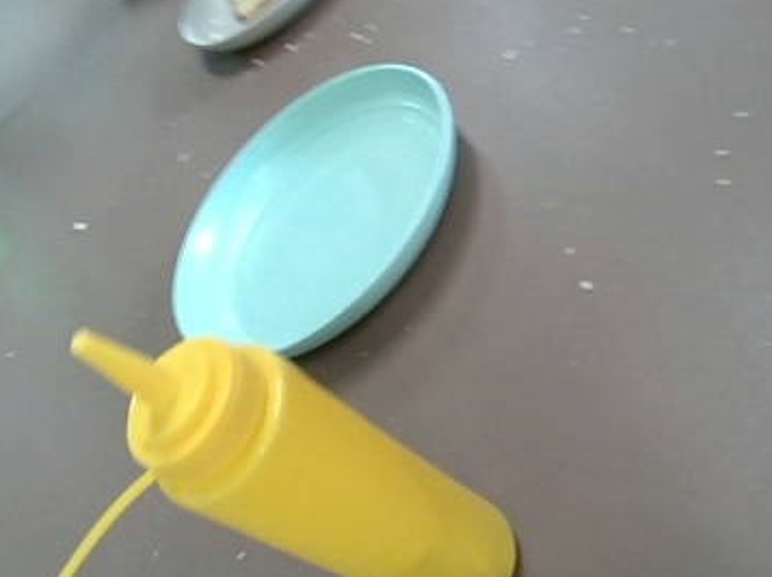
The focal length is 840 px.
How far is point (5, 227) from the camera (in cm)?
82.1
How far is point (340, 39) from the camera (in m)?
0.598
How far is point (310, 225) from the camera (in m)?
0.492
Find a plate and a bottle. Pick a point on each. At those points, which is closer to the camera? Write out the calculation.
Plate: at (323, 212), depth ~ 49.1 cm
Bottle: at (245, 444), depth ~ 21.1 cm
Compare the depths: 21.1 < 49.1
Closer to the camera: bottle
